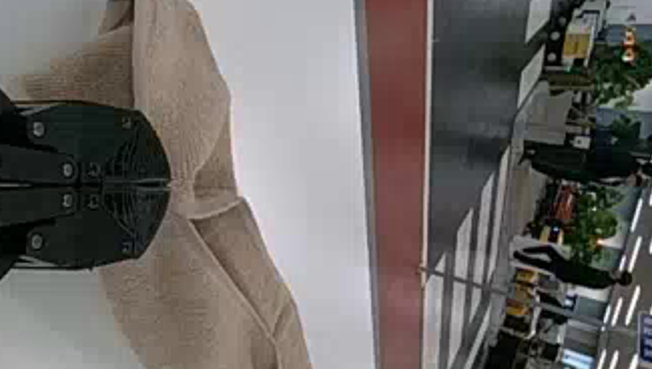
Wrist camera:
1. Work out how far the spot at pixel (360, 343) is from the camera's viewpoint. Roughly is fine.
roughly 0.7 m
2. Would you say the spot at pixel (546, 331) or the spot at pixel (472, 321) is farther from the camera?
the spot at pixel (546, 331)
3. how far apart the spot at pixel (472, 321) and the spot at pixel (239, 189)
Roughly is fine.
roughly 6.8 m
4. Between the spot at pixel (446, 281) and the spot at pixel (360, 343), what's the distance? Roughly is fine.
roughly 4.2 m
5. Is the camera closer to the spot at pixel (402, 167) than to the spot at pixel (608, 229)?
yes
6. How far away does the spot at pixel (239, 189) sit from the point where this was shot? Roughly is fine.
roughly 0.4 m
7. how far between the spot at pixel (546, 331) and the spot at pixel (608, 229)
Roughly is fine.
roughly 2.7 m
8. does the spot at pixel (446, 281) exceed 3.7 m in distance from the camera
yes
